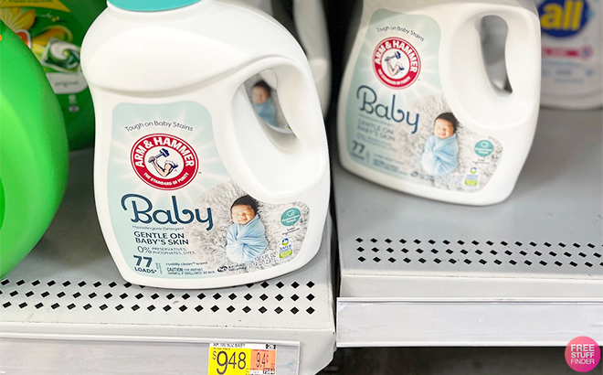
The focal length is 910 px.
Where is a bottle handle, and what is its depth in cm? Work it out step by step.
Position in the image: (269, 147)
Endpoints: (271, 56), (279, 202)
Size in pixels = √((279 − 271)² + (202 − 56)²) = 146 px
Real size ≈ 13.0 cm
Depth = focal length × real size / size in pixels = 910 × 13.0 / 146 = 81.0 cm
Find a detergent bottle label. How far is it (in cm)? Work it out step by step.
Position in the image: (189, 200)
Endpoints: (112, 133), (273, 266)
Size in pixels = √((273 − 112)² + (266 − 133)²) = 209 px
Real size ≈ 18.5 cm
Depth = focal length × real size / size in pixels = 910 × 18.5 / 209 = 80.6 cm
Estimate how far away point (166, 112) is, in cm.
75.0
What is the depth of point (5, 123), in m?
0.771
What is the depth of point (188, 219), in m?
0.807
